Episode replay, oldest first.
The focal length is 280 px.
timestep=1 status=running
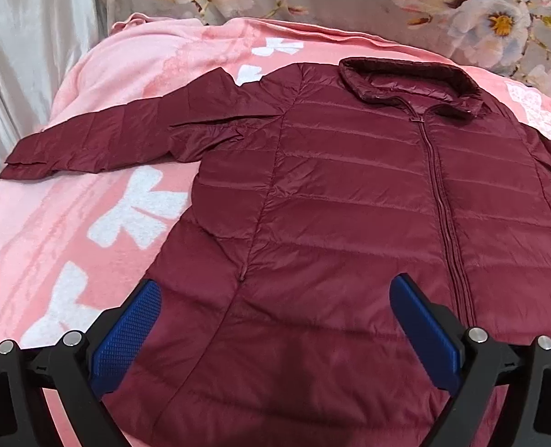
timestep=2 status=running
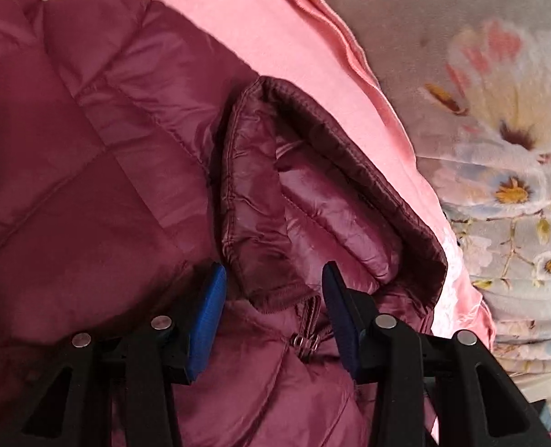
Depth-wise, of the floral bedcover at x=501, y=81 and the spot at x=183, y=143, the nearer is the spot at x=183, y=143.
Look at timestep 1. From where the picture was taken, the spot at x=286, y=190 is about 26.4cm away.
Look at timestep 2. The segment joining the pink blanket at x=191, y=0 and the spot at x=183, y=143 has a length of 10.9cm.
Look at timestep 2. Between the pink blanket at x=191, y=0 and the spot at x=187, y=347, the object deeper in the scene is the pink blanket at x=191, y=0.
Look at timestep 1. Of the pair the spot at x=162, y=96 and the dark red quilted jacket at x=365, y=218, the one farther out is the spot at x=162, y=96.
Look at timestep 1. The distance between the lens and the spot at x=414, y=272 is 19.4cm.
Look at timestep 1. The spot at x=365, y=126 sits 32.7cm from the camera.
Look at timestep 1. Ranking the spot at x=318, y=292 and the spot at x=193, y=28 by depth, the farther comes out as the spot at x=193, y=28.
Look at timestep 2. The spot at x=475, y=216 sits 42.2cm from the camera.
